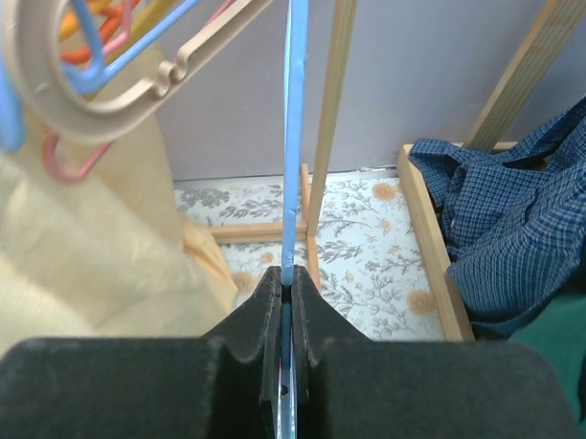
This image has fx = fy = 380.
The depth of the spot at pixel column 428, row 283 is fifty-six centimetres.
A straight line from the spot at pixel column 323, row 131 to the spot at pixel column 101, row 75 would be twenty-seven centimetres long.
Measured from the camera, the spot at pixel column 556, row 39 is forty-five centimetres away.
